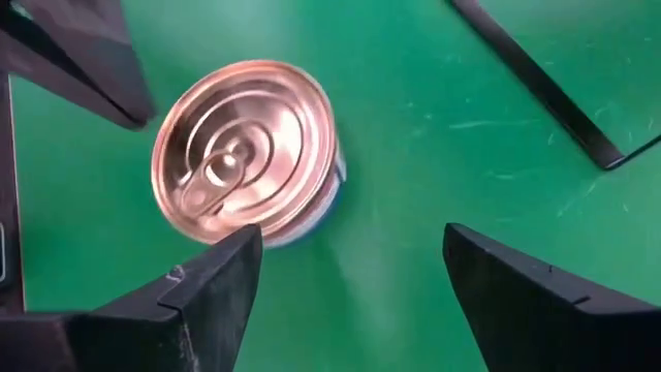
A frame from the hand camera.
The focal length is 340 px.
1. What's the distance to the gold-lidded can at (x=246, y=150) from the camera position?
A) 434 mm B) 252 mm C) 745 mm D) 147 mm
D
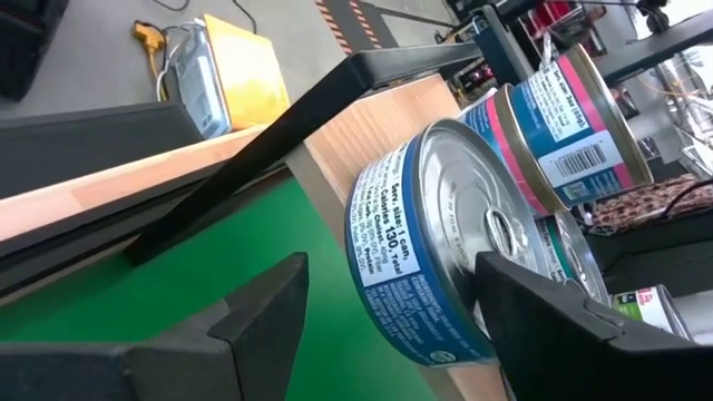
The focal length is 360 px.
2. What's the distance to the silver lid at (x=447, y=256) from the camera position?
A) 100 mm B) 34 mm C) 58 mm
A
